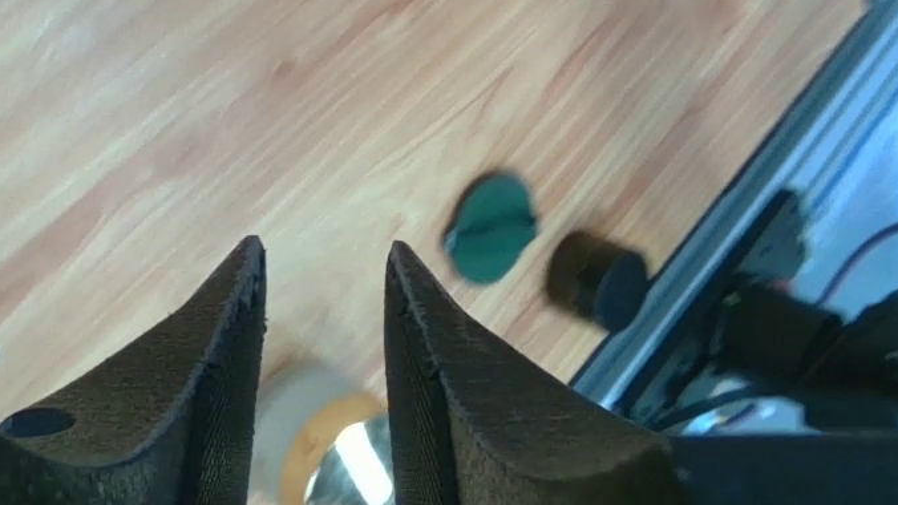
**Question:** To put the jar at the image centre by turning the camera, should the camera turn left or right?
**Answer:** Right.

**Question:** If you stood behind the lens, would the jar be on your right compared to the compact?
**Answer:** Yes.

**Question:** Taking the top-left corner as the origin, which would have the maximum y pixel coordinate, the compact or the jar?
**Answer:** The compact.

